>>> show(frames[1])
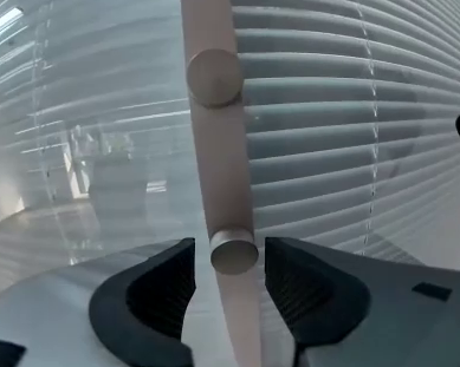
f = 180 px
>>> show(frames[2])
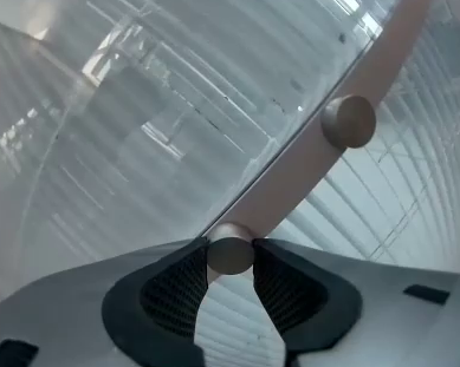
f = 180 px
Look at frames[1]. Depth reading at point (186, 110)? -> 124 millimetres
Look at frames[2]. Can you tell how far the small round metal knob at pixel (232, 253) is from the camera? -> 102 millimetres
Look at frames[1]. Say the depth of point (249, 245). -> 101 millimetres
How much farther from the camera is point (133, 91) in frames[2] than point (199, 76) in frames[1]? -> 29 millimetres
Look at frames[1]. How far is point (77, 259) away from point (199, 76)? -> 206 millimetres
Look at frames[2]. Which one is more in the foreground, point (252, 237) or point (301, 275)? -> Point (301, 275)
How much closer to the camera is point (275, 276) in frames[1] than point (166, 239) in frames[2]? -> 43 millimetres
